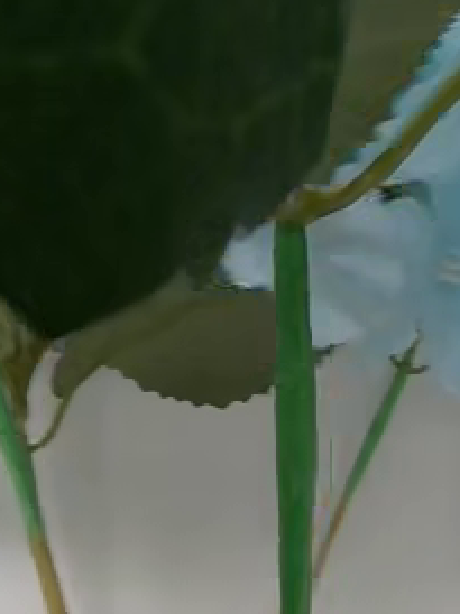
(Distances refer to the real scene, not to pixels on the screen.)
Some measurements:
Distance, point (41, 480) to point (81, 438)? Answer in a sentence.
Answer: The real-world distance between point (41, 480) and point (81, 438) is approximately 1.9 cm.
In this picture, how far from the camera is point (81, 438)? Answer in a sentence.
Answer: The depth of point (81, 438) is 29.9 cm.
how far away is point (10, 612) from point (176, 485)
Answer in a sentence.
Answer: distance from point (176, 485) to point (10, 612) is roughly 6.9 cm
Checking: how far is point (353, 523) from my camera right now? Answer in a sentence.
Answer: Point (353, 523) appears at a camera distance of 29.2 cm.
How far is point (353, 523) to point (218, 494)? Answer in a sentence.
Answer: In the real scene, point (353, 523) and point (218, 494) are separated by 4.6 cm, point to point.
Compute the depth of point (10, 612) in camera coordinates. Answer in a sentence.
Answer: As far as I can tell, point (10, 612) is 29.1 cm from the camera.
